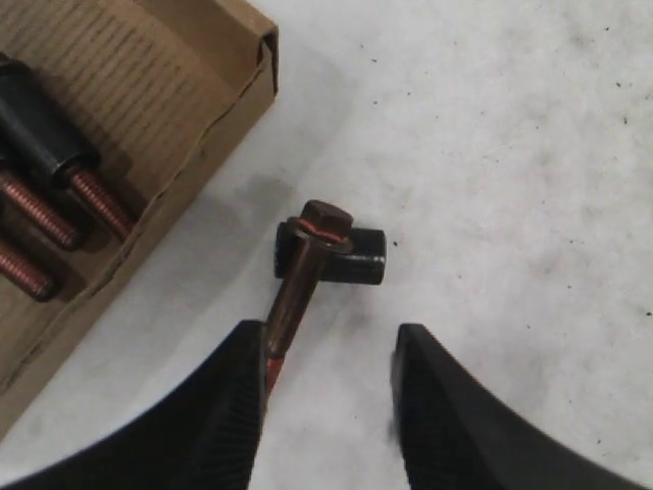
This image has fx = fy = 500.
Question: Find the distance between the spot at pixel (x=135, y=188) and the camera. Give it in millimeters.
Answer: Its depth is about 166 mm.

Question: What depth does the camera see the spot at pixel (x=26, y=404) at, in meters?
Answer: Estimated at 0.153 m.

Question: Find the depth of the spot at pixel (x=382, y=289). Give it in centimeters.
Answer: 16.9 cm from the camera.

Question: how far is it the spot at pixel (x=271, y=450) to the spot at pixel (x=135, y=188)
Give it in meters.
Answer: I get 0.095 m.

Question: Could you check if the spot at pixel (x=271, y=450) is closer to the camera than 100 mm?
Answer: No

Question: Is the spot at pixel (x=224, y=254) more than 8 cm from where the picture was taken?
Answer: Yes

